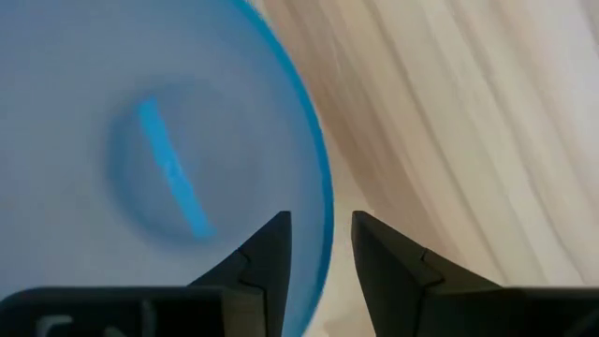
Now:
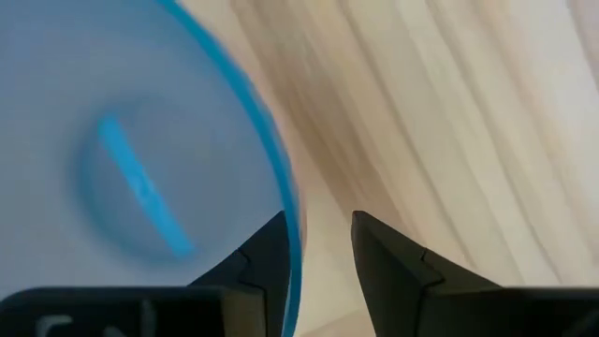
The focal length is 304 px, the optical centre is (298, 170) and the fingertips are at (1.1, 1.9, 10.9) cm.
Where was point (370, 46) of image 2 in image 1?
[396, 44]
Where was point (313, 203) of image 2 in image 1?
[340, 196]
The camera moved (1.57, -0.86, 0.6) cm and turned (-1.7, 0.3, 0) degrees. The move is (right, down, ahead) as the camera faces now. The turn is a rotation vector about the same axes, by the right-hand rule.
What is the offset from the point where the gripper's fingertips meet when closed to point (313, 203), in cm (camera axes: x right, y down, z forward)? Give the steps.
In image 1: (340, 196)
Lens distortion: small
Corrected for the turn = (340, 196) rotated by (1.7, -0.3, 0) degrees = (338, 187)
Disparity in x = 338 - 313 = 25 px
Pixels from centre = 338 - 298 = 40 px
Depth = (focal length × move right - pixels from centre × move ahead) / disparity = (304 × 1.57 - 40 × 0.6) / 25 = (477.28 - 24) / 25 = 453.28 / 25 = 18.1 cm
Right of the camera = (x - centre x) × depth / focal length = (313 - 298) × 18.1 / 304 = 0.9 cm
Down from the camera = (y - centre y) × depth / focal length = (203 - 170) × 18.1 / 304 = 2.0 cm
Offset = (right, down, depth) - fingertips = (0.9, 2.0, 18.1) - (1.1, 1.9, 10.9) = (-0.2, 0.1, 7.2) cm
Would closing now pinch that exact spot? no
